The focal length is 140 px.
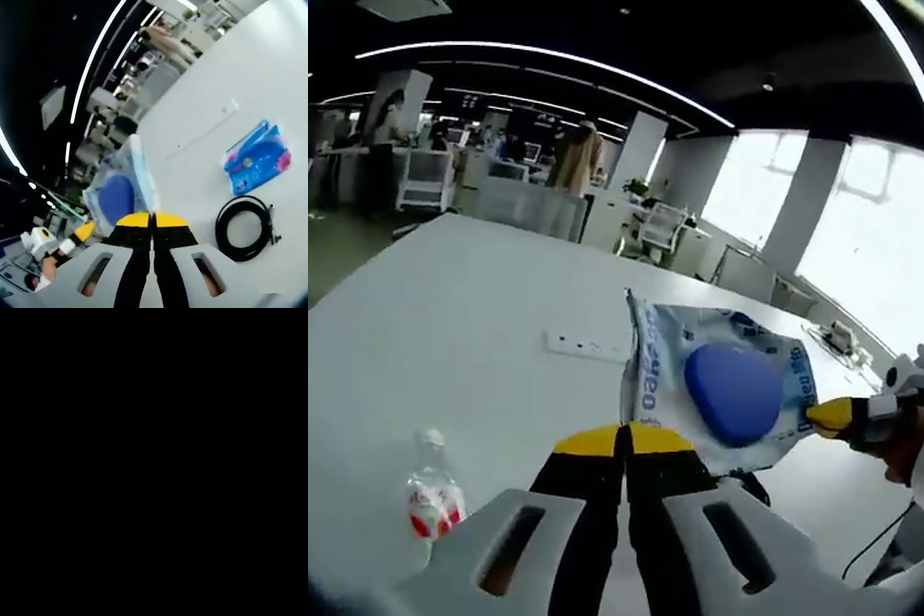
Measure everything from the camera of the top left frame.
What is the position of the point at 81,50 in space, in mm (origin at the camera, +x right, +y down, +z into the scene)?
(-1986, -2843, 2541)

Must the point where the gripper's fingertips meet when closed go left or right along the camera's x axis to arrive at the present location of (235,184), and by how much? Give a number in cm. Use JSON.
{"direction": "right", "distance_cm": 14.5}

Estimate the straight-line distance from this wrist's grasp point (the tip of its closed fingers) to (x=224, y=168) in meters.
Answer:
0.155

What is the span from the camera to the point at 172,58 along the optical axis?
83.74 inches

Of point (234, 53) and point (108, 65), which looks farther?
point (108, 65)

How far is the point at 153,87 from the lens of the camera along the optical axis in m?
0.999

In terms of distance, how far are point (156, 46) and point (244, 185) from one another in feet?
8.751

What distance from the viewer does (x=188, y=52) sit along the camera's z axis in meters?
2.016

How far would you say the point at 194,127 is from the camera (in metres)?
0.431

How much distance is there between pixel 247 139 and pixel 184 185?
0.659 ft

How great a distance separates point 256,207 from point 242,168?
0.267 feet

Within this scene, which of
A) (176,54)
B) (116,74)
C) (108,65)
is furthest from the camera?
(108,65)

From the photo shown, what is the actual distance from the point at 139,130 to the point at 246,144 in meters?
0.883

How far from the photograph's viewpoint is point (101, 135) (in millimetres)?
4362

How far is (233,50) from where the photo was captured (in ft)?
1.228

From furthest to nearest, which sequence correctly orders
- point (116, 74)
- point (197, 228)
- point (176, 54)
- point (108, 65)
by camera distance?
1. point (108, 65)
2. point (116, 74)
3. point (176, 54)
4. point (197, 228)

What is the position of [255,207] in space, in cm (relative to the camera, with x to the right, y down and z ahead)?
(15.8, 8.4, 15.5)

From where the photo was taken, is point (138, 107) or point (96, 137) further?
point (96, 137)

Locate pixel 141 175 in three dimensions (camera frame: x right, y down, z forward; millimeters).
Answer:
(-11, 18, 116)

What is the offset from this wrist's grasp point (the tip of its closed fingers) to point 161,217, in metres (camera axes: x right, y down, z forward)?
(-0.001, -0.002, -0.031)

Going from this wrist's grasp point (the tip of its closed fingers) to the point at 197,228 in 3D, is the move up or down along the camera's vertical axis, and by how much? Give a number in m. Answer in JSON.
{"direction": "down", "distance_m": 0.107}

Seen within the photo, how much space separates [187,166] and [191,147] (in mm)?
58

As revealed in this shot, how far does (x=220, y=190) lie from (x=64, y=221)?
4343mm

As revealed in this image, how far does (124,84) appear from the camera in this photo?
3.074 m

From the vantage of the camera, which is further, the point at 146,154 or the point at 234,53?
the point at 146,154

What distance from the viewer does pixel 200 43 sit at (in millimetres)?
1937

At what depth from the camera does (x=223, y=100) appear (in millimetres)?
350
